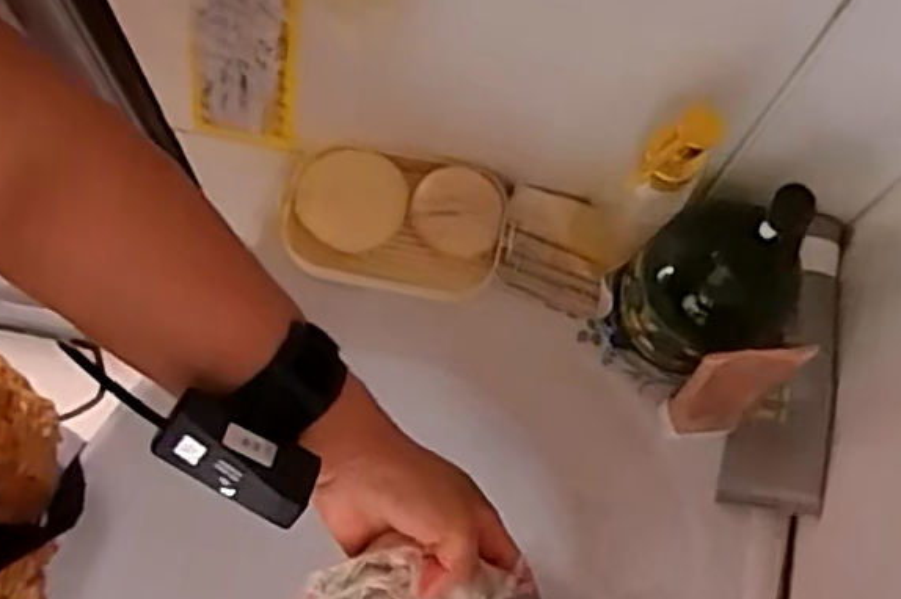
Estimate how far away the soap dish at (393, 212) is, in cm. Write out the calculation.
Edge pixels: (280, 199), (502, 240)
True size ≈ 13.7 cm
Size in pixels = √((502 − 280)² + (240 − 199)²) = 226 px
Focal length ≈ 940 px
Depth = focal length × true size ÷ size in pixels = 940 × 13.7 ÷ 226 = 57.0 cm
